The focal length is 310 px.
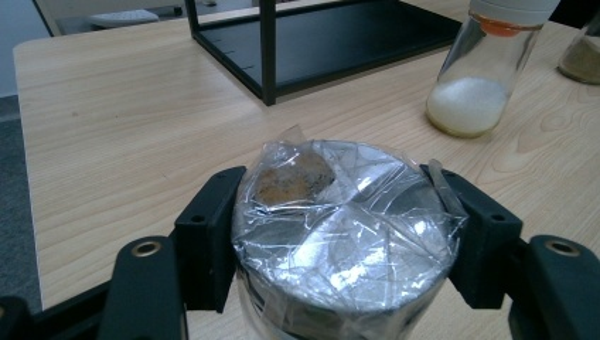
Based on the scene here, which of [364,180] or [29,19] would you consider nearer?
[364,180]

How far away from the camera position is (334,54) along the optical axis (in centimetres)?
42.4

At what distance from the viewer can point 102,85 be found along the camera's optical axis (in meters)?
0.351

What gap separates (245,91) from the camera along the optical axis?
36.7cm

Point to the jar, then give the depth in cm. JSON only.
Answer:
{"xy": [345, 240], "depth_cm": 7.3}

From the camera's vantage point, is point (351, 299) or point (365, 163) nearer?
point (351, 299)

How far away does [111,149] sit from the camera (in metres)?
0.269

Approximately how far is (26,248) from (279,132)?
0.986 m

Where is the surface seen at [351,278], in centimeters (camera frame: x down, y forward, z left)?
(2.3, 6.6, -1.2)

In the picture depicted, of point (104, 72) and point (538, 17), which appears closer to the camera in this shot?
point (538, 17)

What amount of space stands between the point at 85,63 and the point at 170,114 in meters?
0.180

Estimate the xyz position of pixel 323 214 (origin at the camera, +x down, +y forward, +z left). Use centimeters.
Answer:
(1.1, 7.8, -0.6)

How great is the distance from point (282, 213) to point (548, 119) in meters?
0.438

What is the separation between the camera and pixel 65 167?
0.823ft

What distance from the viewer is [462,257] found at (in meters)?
0.080

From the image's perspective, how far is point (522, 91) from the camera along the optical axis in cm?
43.6

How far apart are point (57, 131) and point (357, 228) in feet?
1.061

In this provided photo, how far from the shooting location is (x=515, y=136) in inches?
13.39
